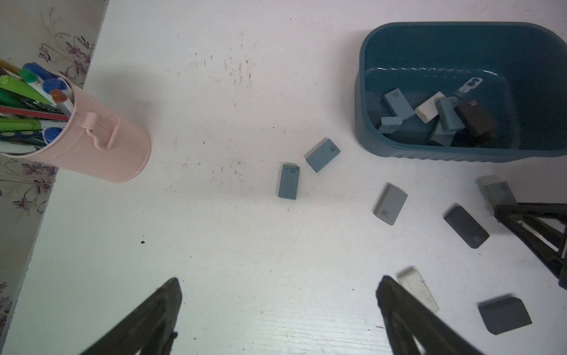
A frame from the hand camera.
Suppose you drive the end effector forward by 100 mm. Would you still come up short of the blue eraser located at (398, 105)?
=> yes
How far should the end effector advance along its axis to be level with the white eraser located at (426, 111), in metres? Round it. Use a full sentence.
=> Moving straight along its axis, the tool tip reaches the level of the white eraser located at (426, 111) after 0.23 m.
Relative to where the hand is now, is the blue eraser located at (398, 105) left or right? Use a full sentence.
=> The blue eraser located at (398, 105) is positioned to the gripper's right.
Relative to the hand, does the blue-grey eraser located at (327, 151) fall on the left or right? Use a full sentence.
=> To reach the blue-grey eraser located at (327, 151), the hand has to go right.
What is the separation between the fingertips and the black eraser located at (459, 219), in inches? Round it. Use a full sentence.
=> Measured from the fingertips, the black eraser located at (459, 219) is 11 in away.
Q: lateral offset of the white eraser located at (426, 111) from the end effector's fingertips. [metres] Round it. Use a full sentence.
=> The left/right gap between the gripper fingers and the white eraser located at (426, 111) measures 0.21 m to the right.
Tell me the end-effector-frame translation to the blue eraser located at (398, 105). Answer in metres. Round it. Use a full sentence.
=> The TCP reaches the blue eraser located at (398, 105) after a tool-frame translation of 0.17 m to the right, 0.04 m up and 0.24 m forward.
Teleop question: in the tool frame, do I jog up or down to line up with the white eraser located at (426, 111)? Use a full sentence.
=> For pointing at the white eraser located at (426, 111), the required vertical shift in the gripper's frame is up.
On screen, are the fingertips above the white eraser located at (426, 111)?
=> No.
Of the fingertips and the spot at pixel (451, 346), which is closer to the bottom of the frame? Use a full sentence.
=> The spot at pixel (451, 346) is closer to the bottom edge than the fingertips.
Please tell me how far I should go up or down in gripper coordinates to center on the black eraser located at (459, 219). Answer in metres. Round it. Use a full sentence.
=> In gripper coordinates, the vertical correction needed to align with the black eraser located at (459, 219) is 0.07 m down.
